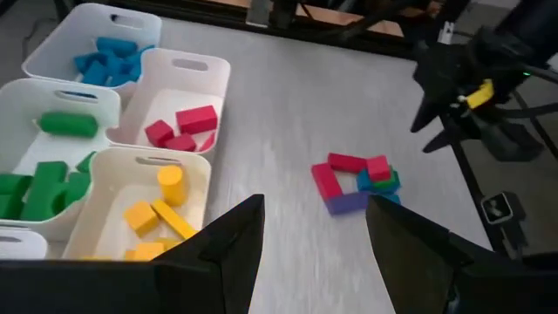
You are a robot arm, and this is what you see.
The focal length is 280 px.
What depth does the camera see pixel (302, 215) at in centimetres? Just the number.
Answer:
42.5
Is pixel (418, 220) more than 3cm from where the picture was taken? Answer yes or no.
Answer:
yes
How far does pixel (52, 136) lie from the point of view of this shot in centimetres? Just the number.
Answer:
41.6
